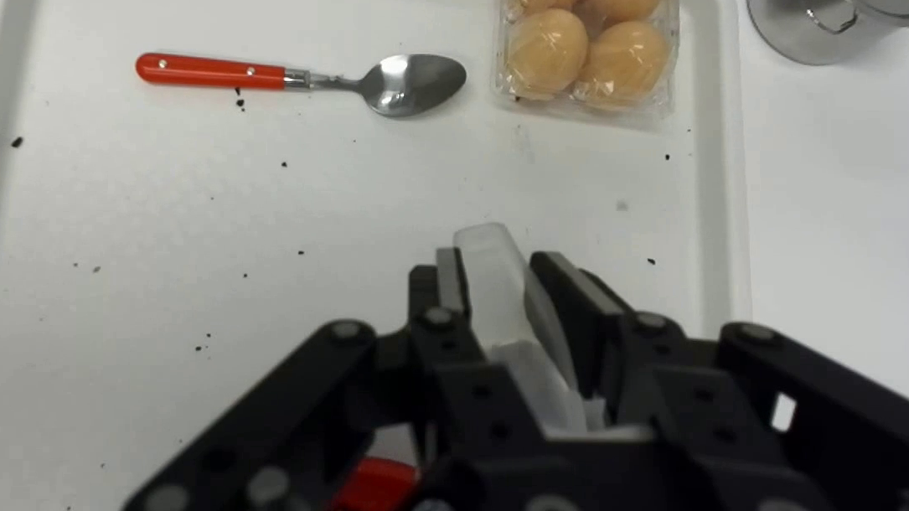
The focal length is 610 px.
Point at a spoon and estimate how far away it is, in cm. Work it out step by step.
Position in the image: (412, 80)
Opposite edges: (190, 85), (461, 86)
Size in the image = sqrt((461 - 190)^2 + (86 - 85)^2) = 271 px
True size: about 16.1 cm
Depth = focal length * true size / size in the image = 610 * 16.1 / 271 = 36.2 cm
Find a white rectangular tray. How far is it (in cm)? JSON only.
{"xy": [185, 225], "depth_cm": 35.3}
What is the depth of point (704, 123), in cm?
39.3
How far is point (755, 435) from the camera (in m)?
0.089
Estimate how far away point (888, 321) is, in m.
0.398
